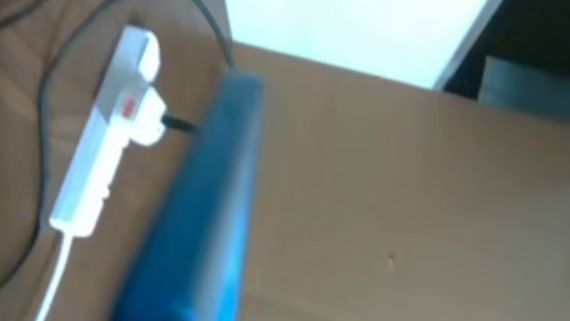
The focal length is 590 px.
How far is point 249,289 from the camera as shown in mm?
927

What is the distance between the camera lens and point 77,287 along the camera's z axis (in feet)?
2.139

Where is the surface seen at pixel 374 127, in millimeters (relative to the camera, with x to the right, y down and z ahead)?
(147, -53, 976)

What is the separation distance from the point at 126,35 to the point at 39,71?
14.1 centimetres

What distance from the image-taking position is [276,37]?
1.000 meters

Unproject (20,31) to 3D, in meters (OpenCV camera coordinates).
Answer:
(-0.183, -0.089, 0.403)

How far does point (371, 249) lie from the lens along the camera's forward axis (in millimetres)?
929

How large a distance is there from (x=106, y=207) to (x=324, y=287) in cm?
39.2

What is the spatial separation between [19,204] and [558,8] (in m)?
0.717

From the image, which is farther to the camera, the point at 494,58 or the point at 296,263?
the point at 494,58

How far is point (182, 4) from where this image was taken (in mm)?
729

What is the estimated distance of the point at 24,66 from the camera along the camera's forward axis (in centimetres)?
41.9

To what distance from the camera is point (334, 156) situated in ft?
3.178

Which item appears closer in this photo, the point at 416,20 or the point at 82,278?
the point at 82,278

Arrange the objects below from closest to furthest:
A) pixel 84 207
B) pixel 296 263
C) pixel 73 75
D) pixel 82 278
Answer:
pixel 73 75 < pixel 84 207 < pixel 82 278 < pixel 296 263

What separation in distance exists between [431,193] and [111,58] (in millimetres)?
569

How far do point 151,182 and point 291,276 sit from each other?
0.271 m

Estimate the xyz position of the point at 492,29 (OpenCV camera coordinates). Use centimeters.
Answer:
(30.4, -19.1, 87.6)

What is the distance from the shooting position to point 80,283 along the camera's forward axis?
661mm

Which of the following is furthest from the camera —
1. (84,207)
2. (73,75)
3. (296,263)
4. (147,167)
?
(296,263)

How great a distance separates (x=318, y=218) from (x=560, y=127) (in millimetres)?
412

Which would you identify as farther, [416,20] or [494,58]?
[494,58]

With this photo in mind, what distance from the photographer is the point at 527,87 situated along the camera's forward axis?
3.253 ft
